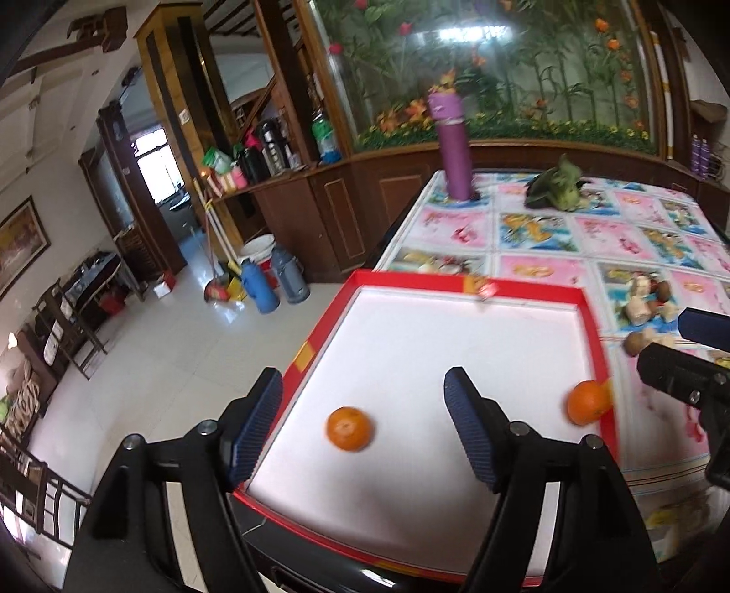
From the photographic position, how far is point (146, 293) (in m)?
2.820

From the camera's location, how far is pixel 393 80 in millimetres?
1078

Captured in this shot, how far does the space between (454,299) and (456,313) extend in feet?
0.070

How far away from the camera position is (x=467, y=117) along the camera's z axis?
1.104 metres

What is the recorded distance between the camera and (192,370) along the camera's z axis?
4.825ft

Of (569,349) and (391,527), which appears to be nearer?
(391,527)

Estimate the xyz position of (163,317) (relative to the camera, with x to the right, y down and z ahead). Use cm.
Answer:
(-185.9, 15.8, 214.3)

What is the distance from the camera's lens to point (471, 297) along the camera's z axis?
0.283m

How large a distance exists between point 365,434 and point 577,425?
166mm

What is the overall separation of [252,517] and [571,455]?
0.216 metres

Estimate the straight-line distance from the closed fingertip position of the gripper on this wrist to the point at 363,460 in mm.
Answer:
96

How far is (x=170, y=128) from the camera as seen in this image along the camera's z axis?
1.424 metres

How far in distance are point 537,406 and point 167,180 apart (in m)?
5.632

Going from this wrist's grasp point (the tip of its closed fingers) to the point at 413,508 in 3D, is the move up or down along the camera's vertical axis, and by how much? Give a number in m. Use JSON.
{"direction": "down", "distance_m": 0.102}

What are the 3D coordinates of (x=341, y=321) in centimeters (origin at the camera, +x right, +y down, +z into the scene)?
(-2.3, 2.2, 30.1)

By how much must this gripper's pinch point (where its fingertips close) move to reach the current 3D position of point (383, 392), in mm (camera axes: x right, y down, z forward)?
(18, 42, 94)

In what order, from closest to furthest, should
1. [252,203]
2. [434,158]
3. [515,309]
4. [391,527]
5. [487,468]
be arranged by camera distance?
1. [487,468]
2. [391,527]
3. [515,309]
4. [434,158]
5. [252,203]

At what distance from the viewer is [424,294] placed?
305 millimetres

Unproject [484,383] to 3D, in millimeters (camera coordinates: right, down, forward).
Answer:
(100, 68, 208)

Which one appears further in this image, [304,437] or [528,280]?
[528,280]

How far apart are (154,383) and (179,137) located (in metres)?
1.775

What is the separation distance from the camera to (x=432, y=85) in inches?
40.00

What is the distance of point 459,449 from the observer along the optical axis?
17.0cm

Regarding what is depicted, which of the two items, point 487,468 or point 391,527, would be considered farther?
point 391,527

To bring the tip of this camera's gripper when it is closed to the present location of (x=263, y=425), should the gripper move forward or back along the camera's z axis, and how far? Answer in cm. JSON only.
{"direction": "back", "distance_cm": 4.4}

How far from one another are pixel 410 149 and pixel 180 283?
9.009 ft

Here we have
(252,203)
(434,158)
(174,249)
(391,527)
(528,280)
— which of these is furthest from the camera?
(174,249)
